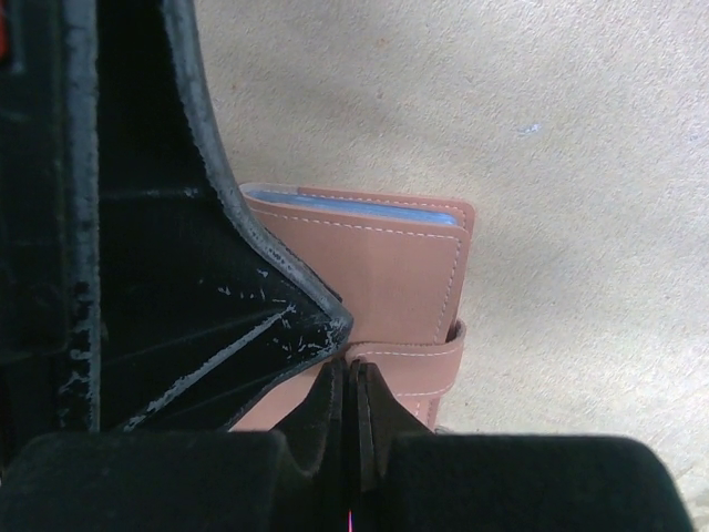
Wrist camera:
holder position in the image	[400, 273]
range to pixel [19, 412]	6 cm
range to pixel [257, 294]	9 cm
